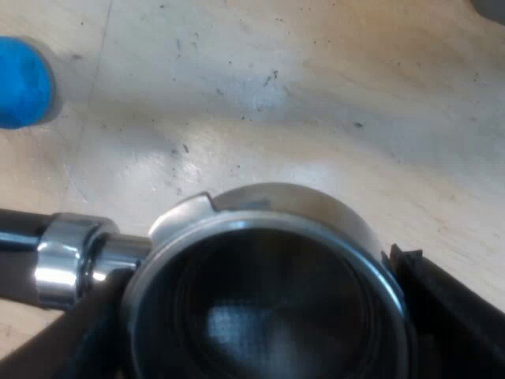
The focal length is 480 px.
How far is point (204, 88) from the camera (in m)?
0.265
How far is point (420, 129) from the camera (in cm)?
25.7
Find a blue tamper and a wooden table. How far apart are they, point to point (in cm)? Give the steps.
Blue tamper: pixel (24, 83), depth ≈ 25.6 cm
Wooden table: pixel (316, 103), depth ≈ 26.0 cm
Offset in the image plane ≈ 15.5 cm
Depth offset = 26.0 - 25.6 = 0.4 cm
Total distance = √(offset in the image plane² + depth offset²) = √(15.5² + 0.4²) = 15.5 cm
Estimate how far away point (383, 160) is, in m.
0.264
